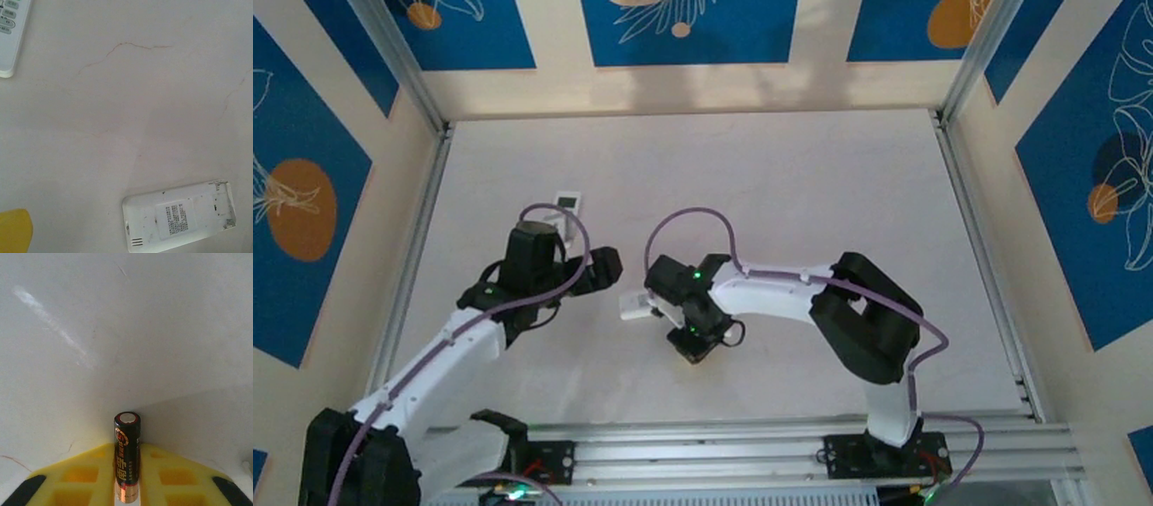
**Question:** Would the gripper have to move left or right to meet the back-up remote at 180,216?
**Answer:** right

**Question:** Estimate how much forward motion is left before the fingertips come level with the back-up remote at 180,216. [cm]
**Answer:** ~9.0cm

